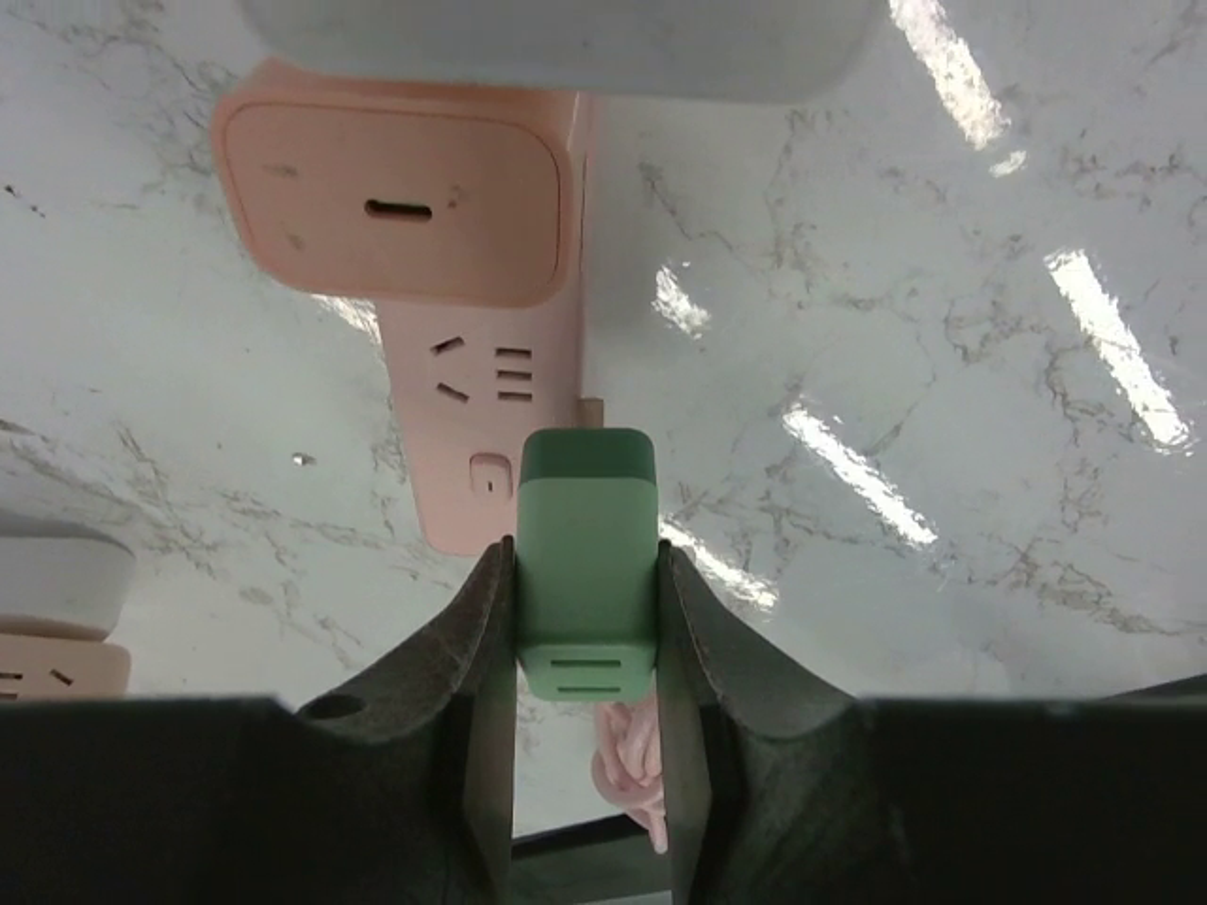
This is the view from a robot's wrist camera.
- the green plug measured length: 53 millimeters
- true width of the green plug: 25 millimeters
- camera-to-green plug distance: 138 millimeters
